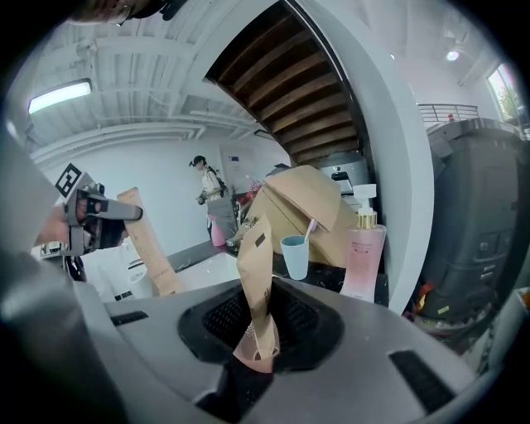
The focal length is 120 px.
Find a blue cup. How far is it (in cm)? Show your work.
Position in the image: (293, 256)
Opposite edges: (284, 257), (307, 257)
Size in the image = 307 − 284 = 23 px
Actual size ≈ 6.5 cm
Depth = focal length × actual size ÷ size in the image = 120 × 6.5 ÷ 23 = 33.9 cm
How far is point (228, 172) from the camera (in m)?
2.776
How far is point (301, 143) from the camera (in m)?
2.075
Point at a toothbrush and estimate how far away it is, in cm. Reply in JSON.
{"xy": [309, 231], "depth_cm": 33.4}
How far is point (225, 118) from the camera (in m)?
1.980
